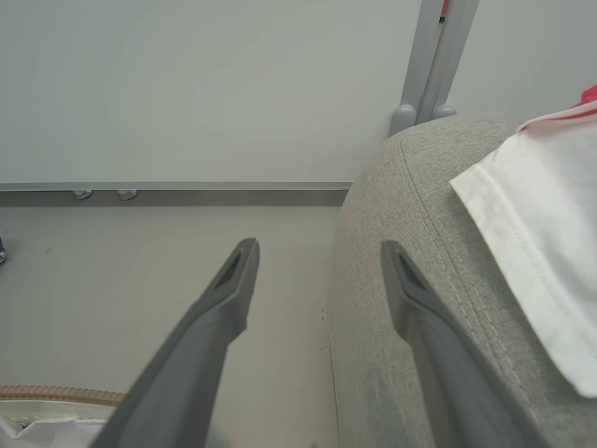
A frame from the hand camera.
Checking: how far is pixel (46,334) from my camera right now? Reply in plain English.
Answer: In camera coordinates, pixel (46,334) has a depth of 19.0 in.
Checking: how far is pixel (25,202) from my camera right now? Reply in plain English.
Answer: In camera coordinates, pixel (25,202) has a depth of 28.6 in.
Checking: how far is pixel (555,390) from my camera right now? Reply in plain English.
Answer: In camera coordinates, pixel (555,390) has a depth of 3.8 in.
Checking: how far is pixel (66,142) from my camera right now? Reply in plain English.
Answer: In camera coordinates, pixel (66,142) has a depth of 22.6 in.
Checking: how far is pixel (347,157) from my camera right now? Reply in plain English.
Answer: In camera coordinates, pixel (347,157) has a depth of 23.1 in.
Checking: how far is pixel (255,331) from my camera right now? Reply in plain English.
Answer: In camera coordinates, pixel (255,331) has a depth of 19.0 in.
